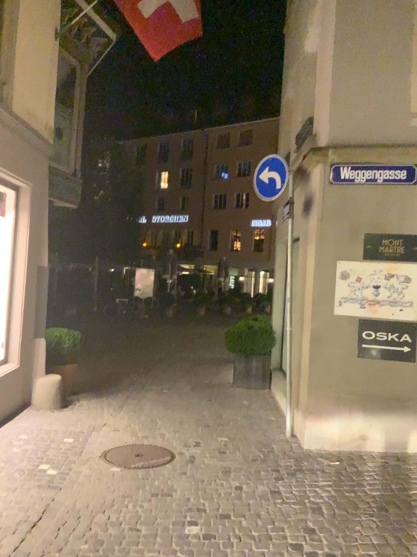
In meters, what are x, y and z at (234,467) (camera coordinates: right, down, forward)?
(0.24, 1.75, 4.20)

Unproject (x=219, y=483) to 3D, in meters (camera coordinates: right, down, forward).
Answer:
(0.10, 1.74, 3.87)

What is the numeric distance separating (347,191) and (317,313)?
132 centimetres

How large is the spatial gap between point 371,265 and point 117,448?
3.14m

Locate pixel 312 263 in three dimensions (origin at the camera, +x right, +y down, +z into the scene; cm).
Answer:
(111, -10, 495)

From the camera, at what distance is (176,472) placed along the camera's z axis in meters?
4.07

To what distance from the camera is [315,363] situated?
493 centimetres

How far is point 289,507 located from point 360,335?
2001 mm

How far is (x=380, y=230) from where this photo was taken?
4.76 meters

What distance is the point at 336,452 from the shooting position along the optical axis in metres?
4.64

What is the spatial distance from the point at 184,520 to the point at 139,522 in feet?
1.03

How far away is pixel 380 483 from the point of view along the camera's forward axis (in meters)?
3.93

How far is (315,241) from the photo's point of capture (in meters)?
4.96

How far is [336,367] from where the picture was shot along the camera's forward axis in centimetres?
490

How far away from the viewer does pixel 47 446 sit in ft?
15.2

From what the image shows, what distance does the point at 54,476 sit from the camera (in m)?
3.91
